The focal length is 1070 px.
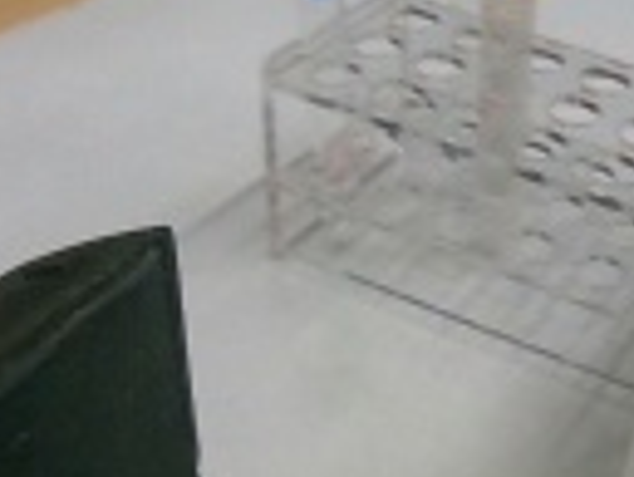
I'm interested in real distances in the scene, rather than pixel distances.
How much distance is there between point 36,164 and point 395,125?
160 mm

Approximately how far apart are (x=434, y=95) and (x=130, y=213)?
0.12 metres

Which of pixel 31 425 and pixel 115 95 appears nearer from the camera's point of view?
pixel 31 425

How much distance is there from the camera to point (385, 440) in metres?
0.31

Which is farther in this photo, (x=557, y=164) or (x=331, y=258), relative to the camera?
(x=331, y=258)

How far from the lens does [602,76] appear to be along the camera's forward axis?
344mm

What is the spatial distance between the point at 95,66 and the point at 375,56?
17.3 centimetres

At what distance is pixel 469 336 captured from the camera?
0.34 meters

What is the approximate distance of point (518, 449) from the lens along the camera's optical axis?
12.01 inches

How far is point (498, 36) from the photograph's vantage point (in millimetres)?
320

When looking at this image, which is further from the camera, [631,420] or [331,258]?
[331,258]

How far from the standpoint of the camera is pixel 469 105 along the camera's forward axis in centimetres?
32.8

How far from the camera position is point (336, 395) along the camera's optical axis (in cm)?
32.7

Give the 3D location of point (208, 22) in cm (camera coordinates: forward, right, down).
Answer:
(52.1, -4.7, -10.0)

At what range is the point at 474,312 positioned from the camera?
0.35 meters

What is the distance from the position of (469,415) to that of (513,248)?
0.169ft

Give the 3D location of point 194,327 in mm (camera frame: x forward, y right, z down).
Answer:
(354, -36, 28)
